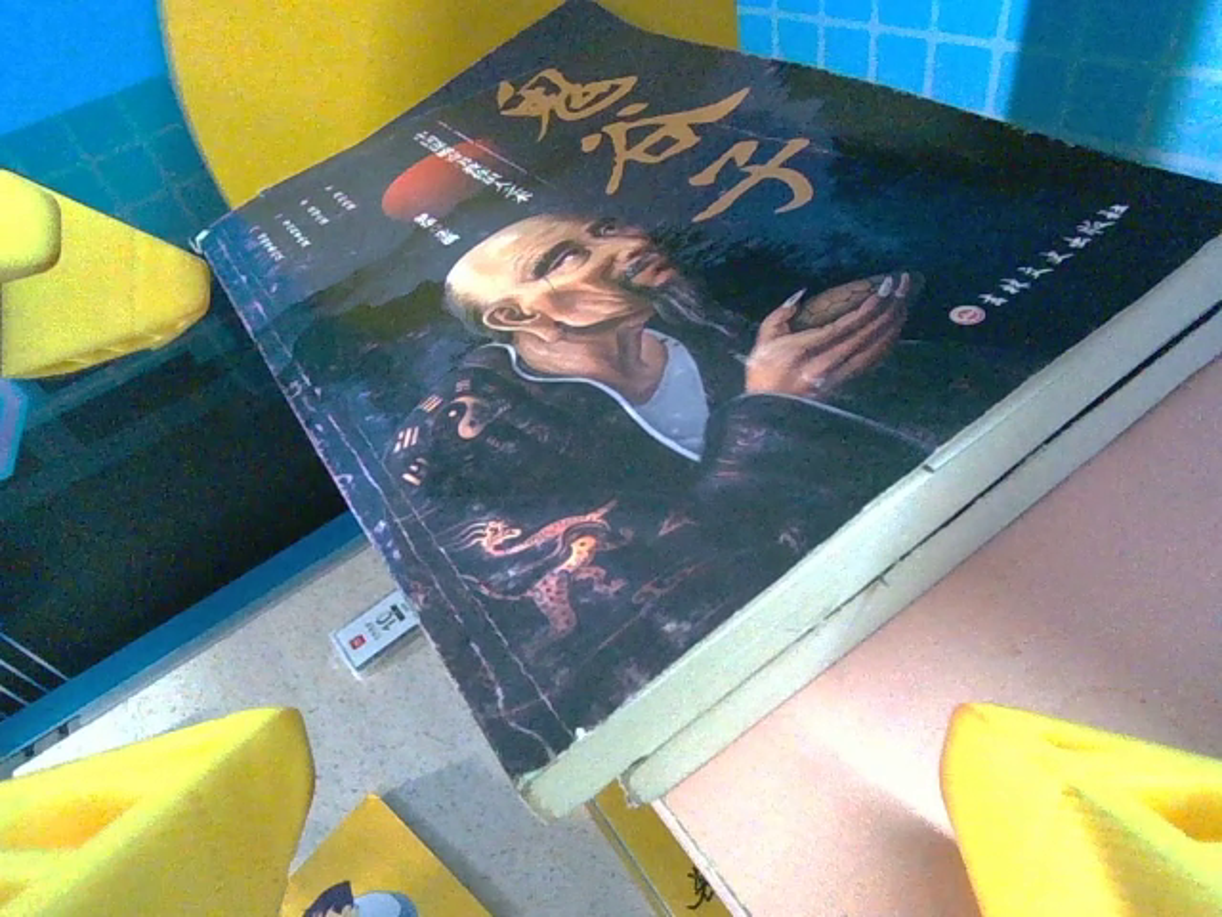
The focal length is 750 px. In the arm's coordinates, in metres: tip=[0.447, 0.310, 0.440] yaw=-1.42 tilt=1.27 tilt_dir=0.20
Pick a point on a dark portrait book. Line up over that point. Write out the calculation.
Dark portrait book: pixel (659, 333)
Spot straight below the gripper: (624, 744)
Gap right in the picture ≈ 0.010 m
Gap up in the picture ≈ 0.070 m
Picture right, in the arm's axes = (cos(yaw), sin(yaw)) = (cos(-1.42), sin(-1.42)) = (0.150, -0.989)
Picture up, in the arm's axes = (-sin(yaw), cos(yaw)) = (0.989, 0.150)
Move = gap right × picture right + gap up × picture up = 0.010 × (0.150, -0.989) + 0.070 × (0.989, 0.150) = (0.071, 0.001) m
New position = tip + move = (0.447, 0.310) + (0.071, 0.001) = (0.518, 0.311) m
Distance to move = √(0.071² + 0.001²) = 0.071 m
Lined up before the move (within 0.02 m)? 0.071 ≥ 0.02, so no
